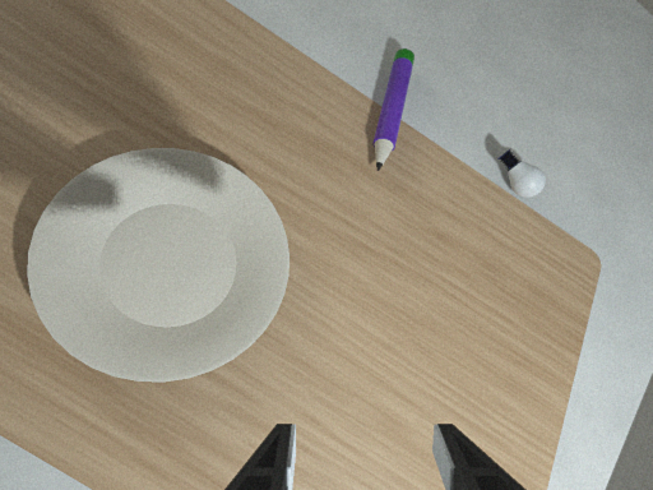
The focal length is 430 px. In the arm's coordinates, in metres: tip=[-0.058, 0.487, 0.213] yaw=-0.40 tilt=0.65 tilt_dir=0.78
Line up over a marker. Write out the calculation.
Marker: at (393, 106)
Where the gripper would land if lowered vertically: (285, 422)
Offset right in the image ≈ 0.075 m
Offset up in the image ≈ 0.229 m
Image right, in the arm's axes = (cos(yaw), sin(yaw)) = (cos(-0.40), sin(-0.40)) = (0.921, -0.389)
Image up, in the arm's axes = (-sin(yaw), cos(yaw)) = (0.389, 0.921)
Move = offset right × image right + offset up × image up = 0.075 × (0.921, -0.389) + 0.229 × (0.389, 0.921) = (0.158, 0.182) m
New position = tip + move = (-0.058, 0.487) + (0.158, 0.182) = (0.100, 0.669) m
Length of the move = √(0.158² + 0.182²) = 0.241 m
Lined up before moving (within 0.02 m)? 0.241 ≥ 0.02, so no
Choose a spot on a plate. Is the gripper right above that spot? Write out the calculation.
Plate: at (158, 264)
Where the gripper would land if lowered vertically: (285, 422)
Offset right in the image ≈ -0.081 m
Offset up in the image ≈ 0.089 m
Image right, in the arm's axes = (cos(yaw), sin(yaw)) = (cos(-0.40), sin(-0.40)) = (0.921, -0.389)
Image up, in the arm's axes = (-sin(yaw), cos(yaw)) = (0.389, 0.921)
Move = offset right × image right + offset up × image up = -0.081 × (0.921, -0.389) + 0.089 × (0.389, 0.921) = (-0.040, 0.113) m
New position = tip + move = (-0.058, 0.487) + (-0.040, 0.113) = (-0.098, 0.600) m
Length of the move = √((-0.040)² + 0.113²) = 0.120 m
Lined up (within 0.02 m)? 0.120 ≥ 0.02, so no
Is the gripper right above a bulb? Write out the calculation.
Bulb: at (523, 175)
Where the gripper would land if lowered vertically: (285, 422)
Offset right in the image ≈ 0.185 m
Offset up in the image ≈ 0.184 m
Image right, in the arm's axes = (cos(yaw), sin(yaw)) = (cos(-0.40), sin(-0.40)) = (0.921, -0.389)
Image up, in the arm's axes = (-sin(yaw), cos(yaw)) = (0.389, 0.921)
Move = offset right × image right + offset up × image up = 0.185 × (0.921, -0.389) + 0.184 × (0.389, 0.921) = (0.242, 0.097) m
New position = tip + move = (-0.058, 0.487) + (0.242, 0.097) = (0.184, 0.584) m
Length of the move = √(0.242² + 0.097²) = 0.261 m
Lined up (within 0.02 m)? 0.261 ≥ 0.02, so no
